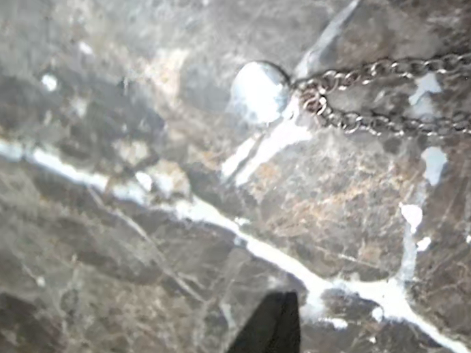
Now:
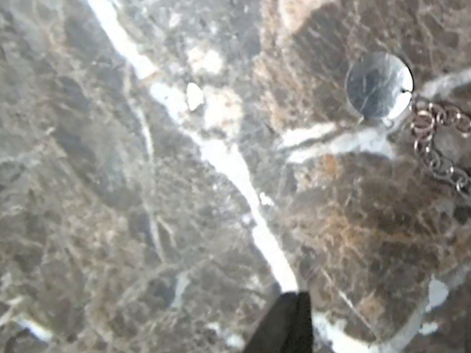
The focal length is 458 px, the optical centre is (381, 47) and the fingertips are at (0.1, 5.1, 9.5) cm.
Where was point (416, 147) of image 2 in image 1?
[320, 119]
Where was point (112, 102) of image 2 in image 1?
[98, 216]
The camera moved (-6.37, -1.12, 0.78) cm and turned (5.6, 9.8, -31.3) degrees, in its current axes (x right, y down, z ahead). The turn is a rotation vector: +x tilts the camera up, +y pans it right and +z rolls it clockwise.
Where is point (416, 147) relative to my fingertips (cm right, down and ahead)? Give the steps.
In image 1: (320, 119)
Lens distortion: small
With the camera's turn undone = (320, 119) rotated by (-5.6, -9.8, 31.3) degrees = (196, 101)
Parallax in x = 196 - 416 = -220 px
Pixels from centre = 196 - 381 = -185 px
Depth = (focal length * move right - pixels from centre * move ahead) / parallax = (458 * (-6.37) - (-185) * 0.78) / (-220) = (-2917.46 - (-144.3)) / (-220) = -2773.16 / (-220) = 12.6 cm
Right of the camera: about 1.0 cm
Down from the camera: about 2.5 cm
From the fingertips = (right, down, depth) - fingertips = (1.0, 2.5, 12.6) - (0.1, 5.1, 9.5) = (0.9, -2.6, 3.1) cm
Is that point where the fingertips would close? no
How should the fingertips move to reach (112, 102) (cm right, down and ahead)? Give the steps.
In image 1: (98, 216)
Lens distortion: small
With the camera's turn undone = (98, 216) rotated by (-5.6, -9.8, 31.3) degrees = (-103, 67)
Parallax in x = -103 - 112 = -215 px
Pixels from centre = -103 - 381 = -484 px
Depth = (focal length * move right - pixels from centre * move ahead) / parallax = (458 * (-6.37) - (-484) * 0.78) / (-215) = (-2917.46 - (-377.52)) / (-215) = -2539.94 / (-215) = 11.8 cm
Right of the camera = (x - centre x) * depth / focal length = (112 - 381) * 11.8 / 458 = -6.9 cm
Down from the camera = (y - centre y) * depth / focal length = (102 - 47) * 11.8 / 458 = 1.4 cm
From the fingertips = (right, down, depth) - fingertips = (-6.9, 1.4, 11.8) - (0.1, 5.1, 9.5) = (-7.0, -3.7, 2.3) cm
Is that point where the fingertips would close? no
